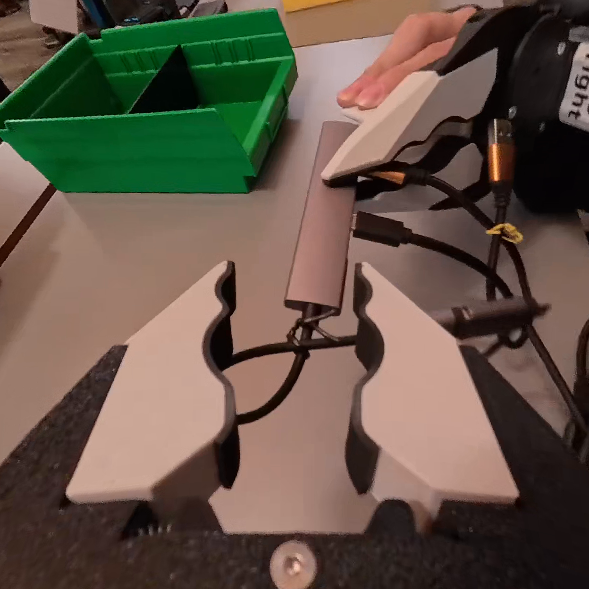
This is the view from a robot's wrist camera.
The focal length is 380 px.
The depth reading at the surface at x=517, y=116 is 8 inches.
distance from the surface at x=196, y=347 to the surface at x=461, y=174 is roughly 7 inches
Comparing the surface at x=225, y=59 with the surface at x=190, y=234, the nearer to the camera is the surface at x=190, y=234.
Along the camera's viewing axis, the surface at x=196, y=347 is 4 inches out.
